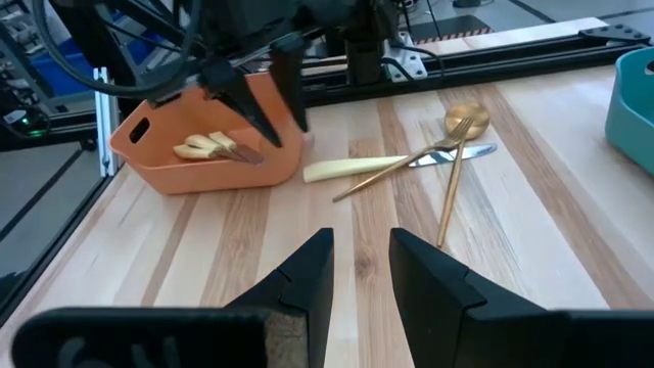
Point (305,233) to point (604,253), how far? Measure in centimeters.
Straight line: 24.8 centimeters.
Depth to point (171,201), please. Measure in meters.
Somewhere near 0.390 meters.
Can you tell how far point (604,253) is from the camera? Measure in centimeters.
Looks like 25.5 centimeters.
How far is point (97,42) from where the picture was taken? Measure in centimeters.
Roughly 43.7 centimeters.
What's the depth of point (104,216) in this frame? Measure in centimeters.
Somewhere near 38.9 centimeters.
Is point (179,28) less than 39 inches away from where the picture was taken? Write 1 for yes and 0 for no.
1
